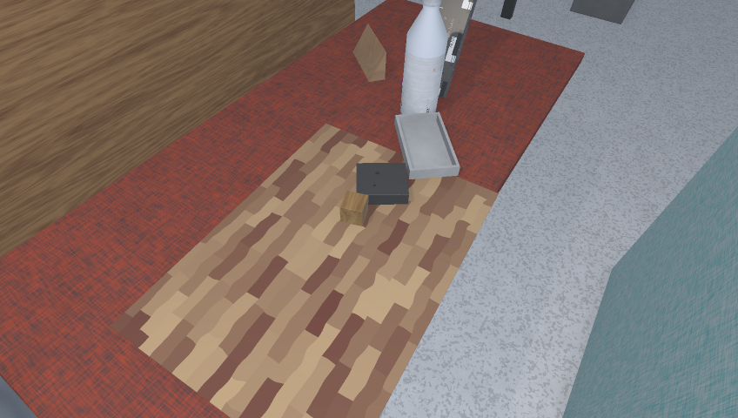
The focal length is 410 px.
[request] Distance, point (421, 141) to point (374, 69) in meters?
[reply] 0.225 meters
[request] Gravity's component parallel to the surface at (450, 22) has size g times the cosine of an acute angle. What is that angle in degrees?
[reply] 36°
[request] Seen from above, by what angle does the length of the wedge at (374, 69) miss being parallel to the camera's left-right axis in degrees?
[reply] 73°
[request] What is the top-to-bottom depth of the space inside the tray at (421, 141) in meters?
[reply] 0.016 meters
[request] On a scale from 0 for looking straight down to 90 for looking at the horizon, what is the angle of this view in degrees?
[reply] 40°
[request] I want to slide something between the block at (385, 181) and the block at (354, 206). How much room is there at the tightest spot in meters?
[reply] 0.005 meters
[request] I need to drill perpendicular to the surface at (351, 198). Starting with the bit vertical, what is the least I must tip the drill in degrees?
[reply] 0°
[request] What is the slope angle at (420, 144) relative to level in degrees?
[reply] 0°
